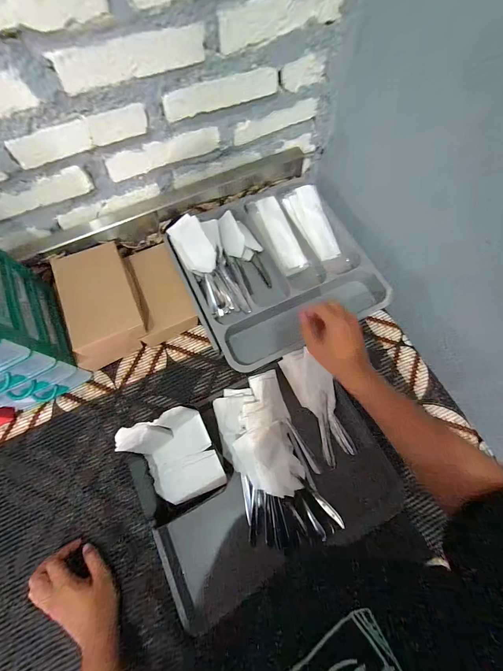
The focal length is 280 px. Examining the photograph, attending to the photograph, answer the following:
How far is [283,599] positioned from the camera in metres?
0.37

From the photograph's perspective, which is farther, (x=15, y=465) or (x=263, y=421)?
(x=15, y=465)

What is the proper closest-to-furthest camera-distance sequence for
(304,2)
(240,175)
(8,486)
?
(304,2), (8,486), (240,175)

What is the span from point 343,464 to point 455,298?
1.174 ft

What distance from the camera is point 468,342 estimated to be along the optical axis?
0.51 metres

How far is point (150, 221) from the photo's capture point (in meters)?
0.58

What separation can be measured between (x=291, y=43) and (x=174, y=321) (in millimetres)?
472

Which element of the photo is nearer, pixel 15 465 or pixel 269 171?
pixel 15 465

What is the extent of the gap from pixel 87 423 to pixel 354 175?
70.4 centimetres

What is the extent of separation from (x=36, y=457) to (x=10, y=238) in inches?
14.92

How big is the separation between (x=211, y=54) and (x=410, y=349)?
0.56m

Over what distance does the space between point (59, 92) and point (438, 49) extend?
501 millimetres

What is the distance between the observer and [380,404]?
1.163ft

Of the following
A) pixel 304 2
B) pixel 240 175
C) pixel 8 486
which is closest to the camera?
pixel 304 2

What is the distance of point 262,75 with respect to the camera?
438mm

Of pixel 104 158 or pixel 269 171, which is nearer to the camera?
pixel 104 158

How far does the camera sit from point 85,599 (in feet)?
1.21

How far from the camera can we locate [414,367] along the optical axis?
503 millimetres

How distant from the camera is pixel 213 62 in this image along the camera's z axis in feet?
1.31

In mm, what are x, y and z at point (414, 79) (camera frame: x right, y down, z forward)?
(243, -381, 416)

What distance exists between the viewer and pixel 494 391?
49.2 centimetres

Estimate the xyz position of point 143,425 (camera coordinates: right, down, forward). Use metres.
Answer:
(-0.148, 0.122, 0.382)

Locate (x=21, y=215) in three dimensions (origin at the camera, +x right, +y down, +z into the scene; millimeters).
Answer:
(-383, -199, 466)
